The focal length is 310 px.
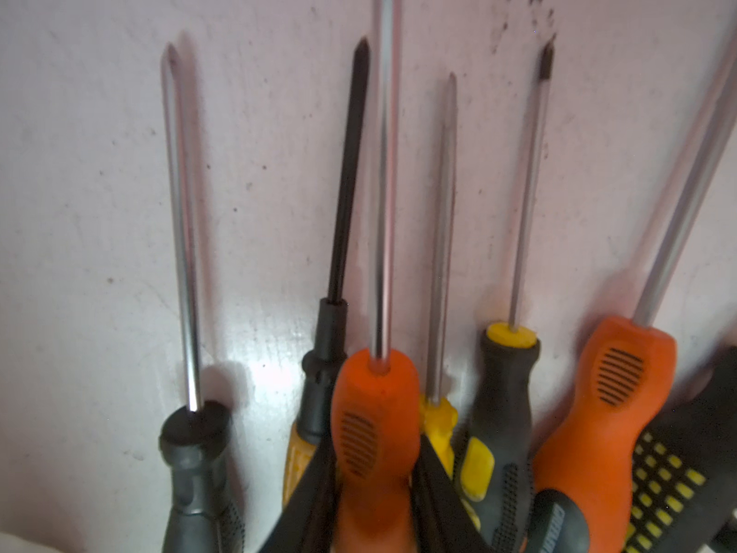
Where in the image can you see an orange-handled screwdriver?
(380, 407)

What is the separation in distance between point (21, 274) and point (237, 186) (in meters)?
0.07

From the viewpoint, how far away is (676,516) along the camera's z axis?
0.331 feet

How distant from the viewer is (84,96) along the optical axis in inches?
3.27

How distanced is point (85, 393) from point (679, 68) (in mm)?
205

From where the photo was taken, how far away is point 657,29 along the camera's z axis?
0.08 m

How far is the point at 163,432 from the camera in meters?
0.10

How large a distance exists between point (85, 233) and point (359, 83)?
0.290 ft

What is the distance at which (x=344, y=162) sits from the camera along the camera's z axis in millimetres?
86

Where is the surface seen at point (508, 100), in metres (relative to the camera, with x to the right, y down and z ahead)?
(0.038, -0.045, 0.083)

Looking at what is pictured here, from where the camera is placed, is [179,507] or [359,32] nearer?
[359,32]

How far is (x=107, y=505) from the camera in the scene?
0.415 feet

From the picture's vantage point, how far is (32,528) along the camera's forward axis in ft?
0.42

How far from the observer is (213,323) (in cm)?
10.3

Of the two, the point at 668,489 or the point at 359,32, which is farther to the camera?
the point at 668,489

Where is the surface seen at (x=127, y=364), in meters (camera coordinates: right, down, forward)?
(-0.081, 0.027, 0.107)

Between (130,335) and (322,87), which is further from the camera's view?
(130,335)

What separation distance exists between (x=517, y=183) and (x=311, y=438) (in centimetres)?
9.6
